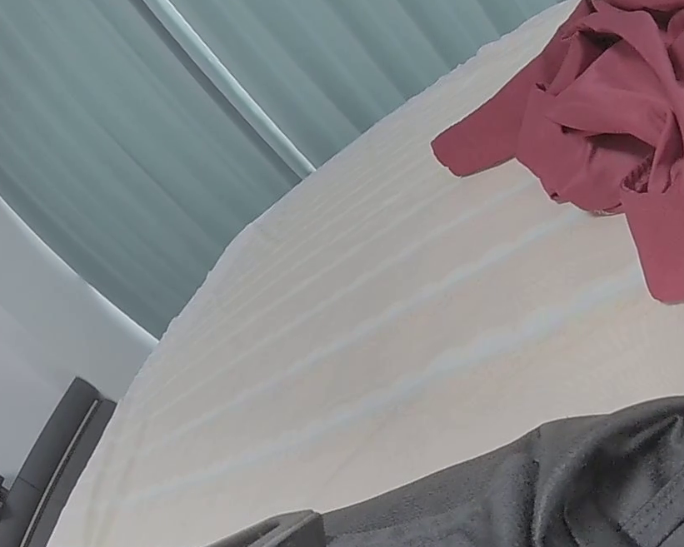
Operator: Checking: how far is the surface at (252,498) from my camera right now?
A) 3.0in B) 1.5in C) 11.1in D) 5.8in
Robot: C) 11.1in
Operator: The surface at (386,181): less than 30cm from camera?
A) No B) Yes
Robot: A) No
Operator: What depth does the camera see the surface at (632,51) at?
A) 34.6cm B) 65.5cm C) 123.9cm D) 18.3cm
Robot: D) 18.3cm
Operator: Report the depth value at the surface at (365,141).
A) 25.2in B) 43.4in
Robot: B) 43.4in
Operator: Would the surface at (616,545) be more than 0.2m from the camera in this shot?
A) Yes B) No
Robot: B) No
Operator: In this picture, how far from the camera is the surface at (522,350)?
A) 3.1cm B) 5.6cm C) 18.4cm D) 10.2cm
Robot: C) 18.4cm
